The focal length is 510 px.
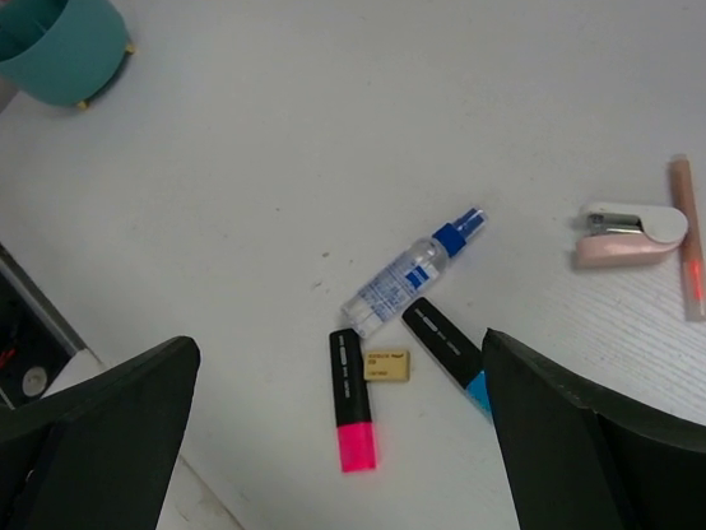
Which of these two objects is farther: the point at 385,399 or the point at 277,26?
the point at 277,26

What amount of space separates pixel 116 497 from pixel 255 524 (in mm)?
309

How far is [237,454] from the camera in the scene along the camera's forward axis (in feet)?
1.291

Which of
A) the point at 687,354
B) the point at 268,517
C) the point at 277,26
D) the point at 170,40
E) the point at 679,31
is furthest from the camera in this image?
the point at 170,40

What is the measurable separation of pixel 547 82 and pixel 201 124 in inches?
13.35

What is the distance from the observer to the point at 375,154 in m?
0.448

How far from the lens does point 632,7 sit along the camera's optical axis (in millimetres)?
416

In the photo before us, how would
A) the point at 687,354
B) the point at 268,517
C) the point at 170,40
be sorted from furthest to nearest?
the point at 170,40, the point at 268,517, the point at 687,354

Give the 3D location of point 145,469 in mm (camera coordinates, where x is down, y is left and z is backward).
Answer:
(46, 47, -112)

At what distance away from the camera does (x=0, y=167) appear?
2.040 ft

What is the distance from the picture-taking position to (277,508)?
36.8 centimetres

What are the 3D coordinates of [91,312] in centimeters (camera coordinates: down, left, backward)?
(4.7, 25.9, -49.5)

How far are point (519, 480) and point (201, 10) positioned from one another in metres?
0.634

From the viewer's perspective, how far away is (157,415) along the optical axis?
119 millimetres

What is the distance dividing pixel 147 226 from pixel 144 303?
8.4 centimetres

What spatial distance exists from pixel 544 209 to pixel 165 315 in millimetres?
341

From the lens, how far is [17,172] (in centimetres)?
60.9

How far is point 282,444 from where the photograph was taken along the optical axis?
385 millimetres

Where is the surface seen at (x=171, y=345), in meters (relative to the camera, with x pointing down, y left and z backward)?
(0.021, 0.048, -0.132)

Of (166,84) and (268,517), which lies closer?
(268,517)

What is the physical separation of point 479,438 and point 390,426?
6.4cm

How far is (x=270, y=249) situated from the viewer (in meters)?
0.450

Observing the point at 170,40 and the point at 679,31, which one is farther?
the point at 170,40
